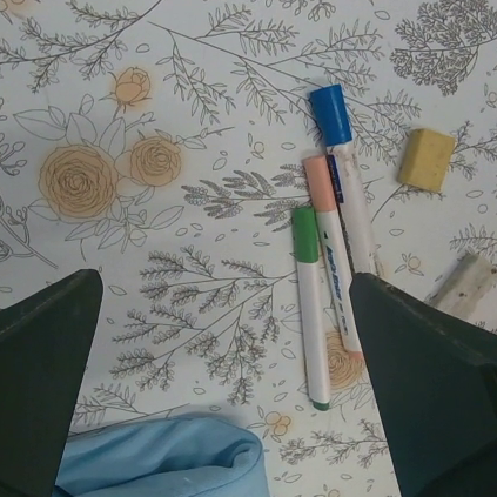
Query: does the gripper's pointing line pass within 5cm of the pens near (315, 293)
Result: no
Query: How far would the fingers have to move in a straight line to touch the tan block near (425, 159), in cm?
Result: 16.5cm
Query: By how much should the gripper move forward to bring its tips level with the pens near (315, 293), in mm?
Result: 57mm
